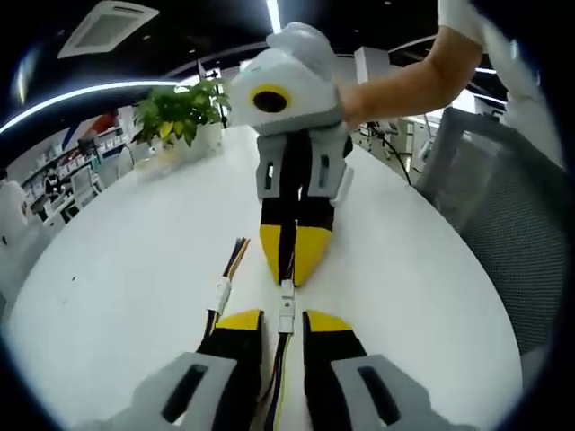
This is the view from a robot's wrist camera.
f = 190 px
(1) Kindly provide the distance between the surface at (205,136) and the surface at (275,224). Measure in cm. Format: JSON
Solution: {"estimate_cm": 55.9}
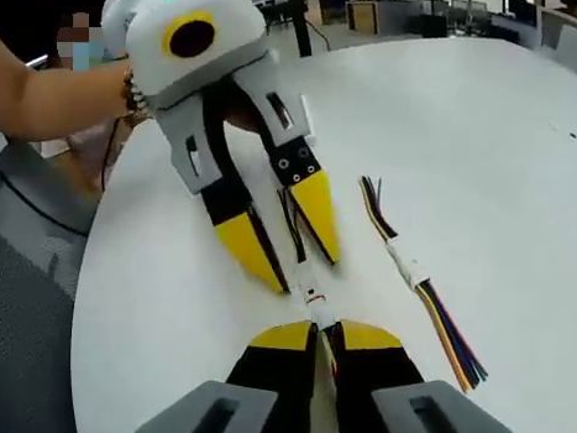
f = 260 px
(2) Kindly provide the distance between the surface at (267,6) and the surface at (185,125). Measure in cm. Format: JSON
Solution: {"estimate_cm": 44.4}
